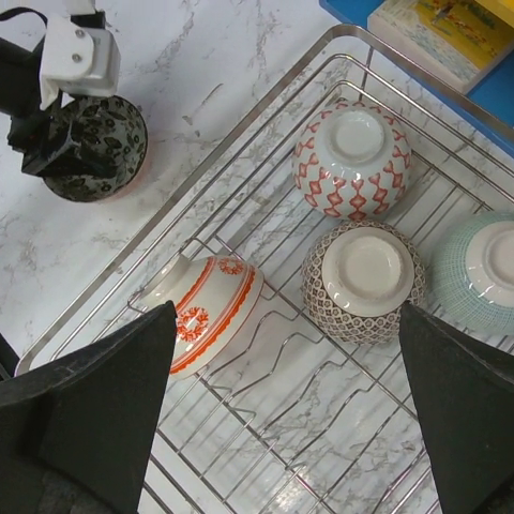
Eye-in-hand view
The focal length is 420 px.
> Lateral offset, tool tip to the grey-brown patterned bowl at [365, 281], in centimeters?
6.1 to the right
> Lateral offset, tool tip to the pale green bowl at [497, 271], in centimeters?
16.3 to the right
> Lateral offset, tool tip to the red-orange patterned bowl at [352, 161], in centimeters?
5.5 to the right
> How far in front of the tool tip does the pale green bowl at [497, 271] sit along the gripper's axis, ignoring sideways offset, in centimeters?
12.0
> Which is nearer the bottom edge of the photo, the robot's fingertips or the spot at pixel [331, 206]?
the robot's fingertips
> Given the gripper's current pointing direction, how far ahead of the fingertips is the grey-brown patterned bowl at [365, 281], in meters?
0.118
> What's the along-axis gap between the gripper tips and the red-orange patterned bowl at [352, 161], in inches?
8.3
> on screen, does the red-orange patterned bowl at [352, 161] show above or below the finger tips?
above
